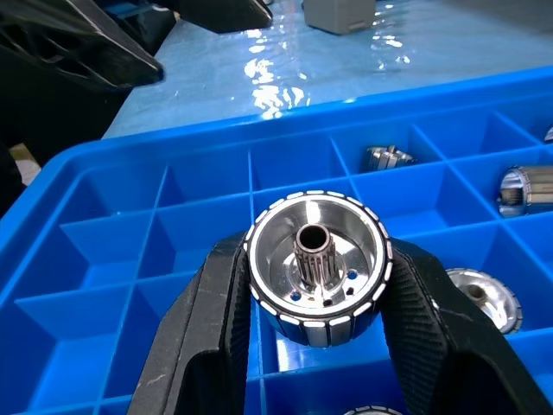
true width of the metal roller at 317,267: 3.4 centimetres
